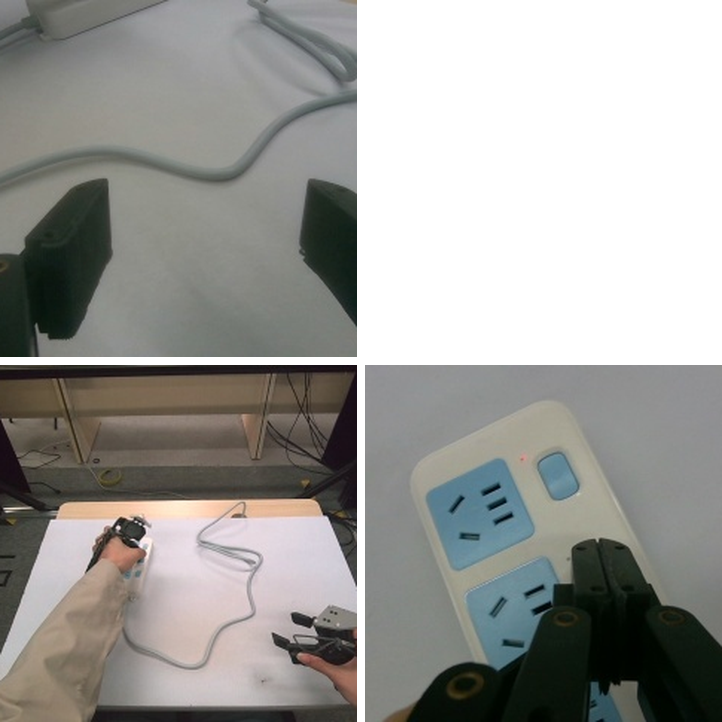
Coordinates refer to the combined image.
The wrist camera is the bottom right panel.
Input: What is the distance between the camera and the power strip at x=517, y=559? Use centimetres. Digits only.
Output: 11.7
Input: Calculate the distance from the power strip at x=517, y=559 to the blue rocker switch at x=560, y=475. Use centimetres. Digits only.
Output: 3.5
Input: Width of the blue rocker switch at x=560, y=475 please. Use centimetres. Digits only.
Output: 1.2
Input: How long is the blue rocker switch at x=560, y=475 in reality? Use centimetres. Digits only.
Output: 1.8
